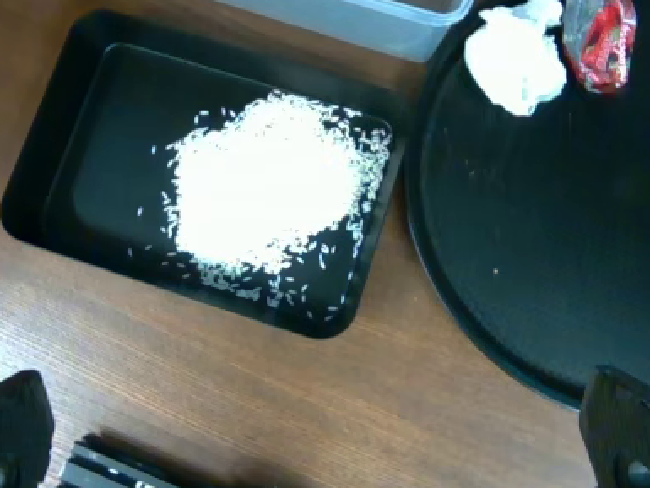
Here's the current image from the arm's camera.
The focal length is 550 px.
[request] Suppose the length of the red wrapper minus the length of the shallow black tray at column 140, row 75 came out below zero. Must something have gone wrong?
[reply] No
[request] A case fits the shallow black tray at column 140, row 75 snugly. Would there be room to spare if the red wrapper were put in it instead?
[reply] Yes
[request] Starting at the middle of the photo, does the path to the red wrapper head away from or towards the left border?
[reply] Away from
